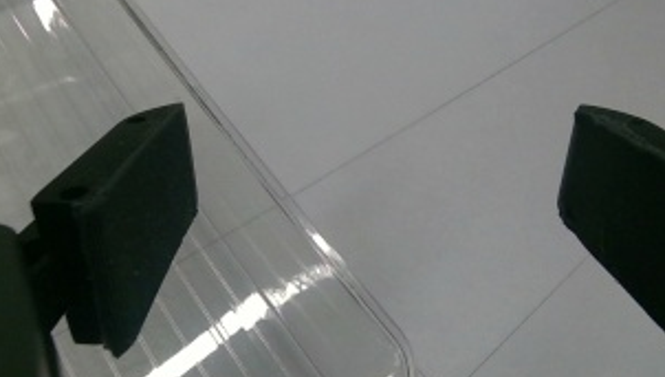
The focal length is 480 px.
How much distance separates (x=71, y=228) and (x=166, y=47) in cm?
16.7

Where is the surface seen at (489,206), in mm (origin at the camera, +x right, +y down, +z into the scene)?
(65, 7, 194)

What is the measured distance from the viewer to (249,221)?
0.175 meters

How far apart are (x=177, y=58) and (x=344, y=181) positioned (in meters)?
0.095

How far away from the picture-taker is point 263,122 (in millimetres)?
200

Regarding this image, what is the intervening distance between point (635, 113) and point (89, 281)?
25.9 centimetres

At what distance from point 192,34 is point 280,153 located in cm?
7.9

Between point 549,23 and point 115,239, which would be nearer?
point 115,239

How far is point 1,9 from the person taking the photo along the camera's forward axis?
0.711ft

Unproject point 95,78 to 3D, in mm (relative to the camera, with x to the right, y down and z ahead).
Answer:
(-99, -46, 200)

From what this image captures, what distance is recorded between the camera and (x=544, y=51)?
0.835 feet

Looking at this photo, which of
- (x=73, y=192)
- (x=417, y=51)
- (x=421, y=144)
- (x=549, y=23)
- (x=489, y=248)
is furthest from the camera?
(x=549, y=23)

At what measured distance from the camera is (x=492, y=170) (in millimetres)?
205

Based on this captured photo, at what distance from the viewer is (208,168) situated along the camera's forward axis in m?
0.184

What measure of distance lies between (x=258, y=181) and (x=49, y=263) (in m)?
0.116

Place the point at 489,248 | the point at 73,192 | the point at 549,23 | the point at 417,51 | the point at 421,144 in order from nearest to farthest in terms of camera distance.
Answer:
1. the point at 73,192
2. the point at 489,248
3. the point at 421,144
4. the point at 417,51
5. the point at 549,23

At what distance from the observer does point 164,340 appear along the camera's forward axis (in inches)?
5.86

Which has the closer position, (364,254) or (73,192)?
(73,192)

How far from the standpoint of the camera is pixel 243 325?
0.156m

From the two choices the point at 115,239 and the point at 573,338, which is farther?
the point at 573,338

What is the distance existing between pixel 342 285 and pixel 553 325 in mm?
78

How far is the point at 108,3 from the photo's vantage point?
227mm

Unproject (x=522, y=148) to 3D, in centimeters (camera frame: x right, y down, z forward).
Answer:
(8.7, -1.8, 21.4)
